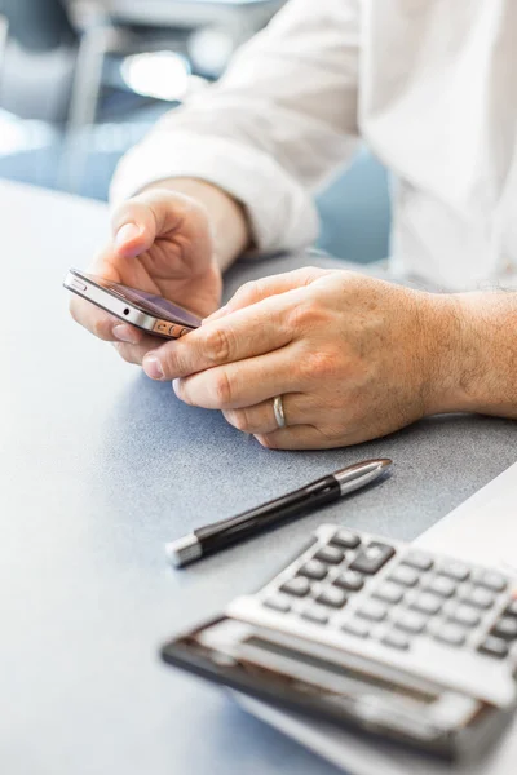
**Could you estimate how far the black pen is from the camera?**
Approximately 726 millimetres.

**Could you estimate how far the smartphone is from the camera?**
Approximately 790 millimetres.

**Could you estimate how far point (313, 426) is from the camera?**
Approximately 802 millimetres.

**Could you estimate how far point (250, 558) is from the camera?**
Approximately 703 millimetres.

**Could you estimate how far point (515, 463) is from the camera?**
Approximately 791 millimetres.

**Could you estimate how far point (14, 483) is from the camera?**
Approximately 758 millimetres.

